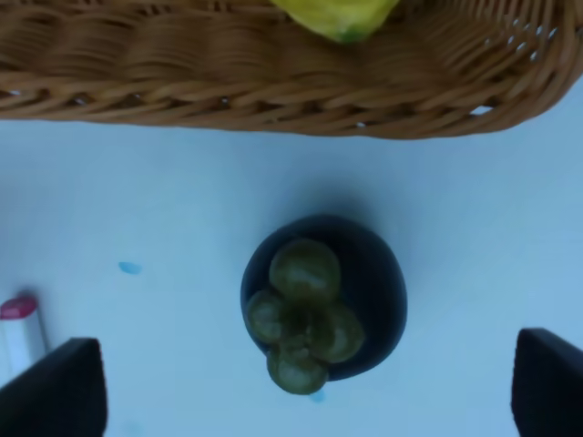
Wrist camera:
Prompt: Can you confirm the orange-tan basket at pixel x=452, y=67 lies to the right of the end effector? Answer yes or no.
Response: yes

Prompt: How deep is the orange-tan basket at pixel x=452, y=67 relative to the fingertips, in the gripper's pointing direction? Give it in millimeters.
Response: 71 mm

